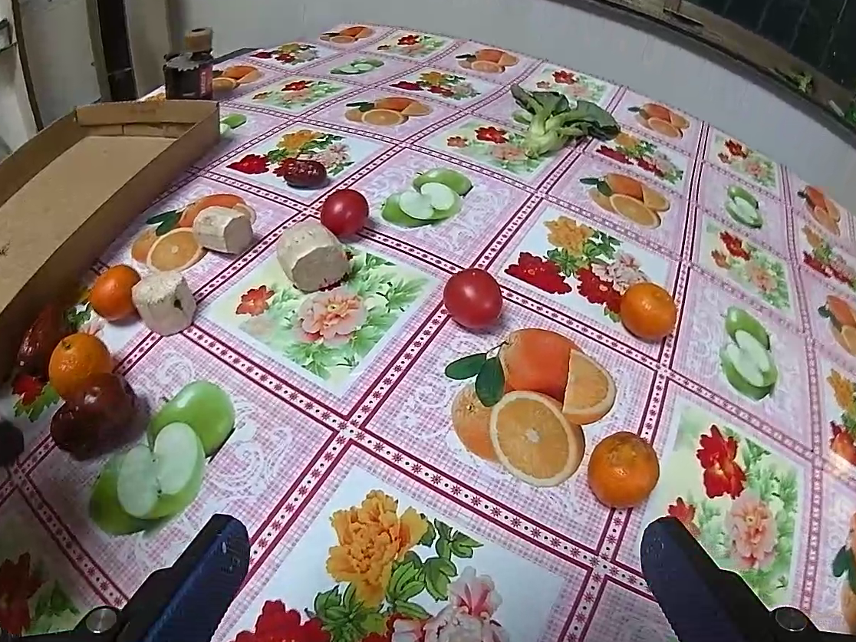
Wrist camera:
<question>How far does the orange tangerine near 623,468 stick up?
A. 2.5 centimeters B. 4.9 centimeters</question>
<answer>A.</answer>
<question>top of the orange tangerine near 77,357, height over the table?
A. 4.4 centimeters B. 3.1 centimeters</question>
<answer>B.</answer>
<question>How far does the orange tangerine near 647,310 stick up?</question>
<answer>2.3 centimeters.</answer>
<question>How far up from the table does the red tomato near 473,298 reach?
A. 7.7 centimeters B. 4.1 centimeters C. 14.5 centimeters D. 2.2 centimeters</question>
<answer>D.</answer>
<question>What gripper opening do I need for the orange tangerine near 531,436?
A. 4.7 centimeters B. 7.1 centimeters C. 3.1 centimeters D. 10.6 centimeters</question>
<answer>A.</answer>
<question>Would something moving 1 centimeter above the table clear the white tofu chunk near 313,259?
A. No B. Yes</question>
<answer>A.</answer>
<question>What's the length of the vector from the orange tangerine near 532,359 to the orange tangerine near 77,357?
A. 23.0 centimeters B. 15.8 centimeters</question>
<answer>A.</answer>
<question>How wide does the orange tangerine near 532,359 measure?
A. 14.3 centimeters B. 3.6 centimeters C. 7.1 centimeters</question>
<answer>B.</answer>
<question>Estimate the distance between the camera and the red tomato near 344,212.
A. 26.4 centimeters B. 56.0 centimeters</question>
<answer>A.</answer>
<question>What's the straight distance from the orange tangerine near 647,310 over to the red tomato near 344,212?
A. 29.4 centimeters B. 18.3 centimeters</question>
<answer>B.</answer>
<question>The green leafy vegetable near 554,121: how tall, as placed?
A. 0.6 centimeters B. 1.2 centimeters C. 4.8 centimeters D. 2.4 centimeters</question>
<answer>D.</answer>
